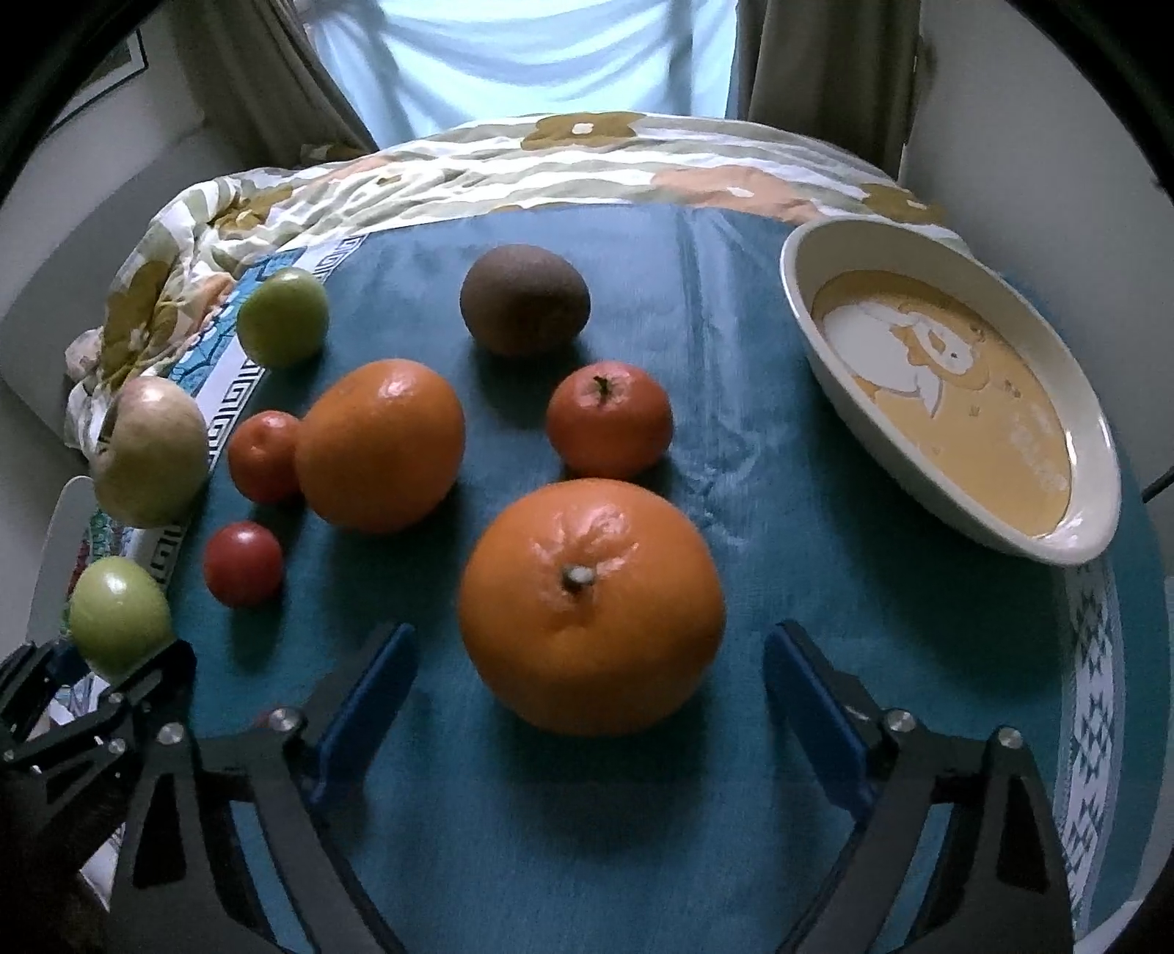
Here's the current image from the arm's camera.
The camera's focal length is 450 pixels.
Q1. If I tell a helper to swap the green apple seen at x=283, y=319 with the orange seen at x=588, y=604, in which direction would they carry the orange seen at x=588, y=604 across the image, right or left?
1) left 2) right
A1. 1

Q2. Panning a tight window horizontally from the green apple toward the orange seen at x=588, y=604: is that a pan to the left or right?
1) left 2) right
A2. 2

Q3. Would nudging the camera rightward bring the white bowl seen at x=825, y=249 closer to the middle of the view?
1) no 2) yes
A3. 2

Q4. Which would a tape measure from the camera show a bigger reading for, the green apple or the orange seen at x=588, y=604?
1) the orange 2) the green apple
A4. 2

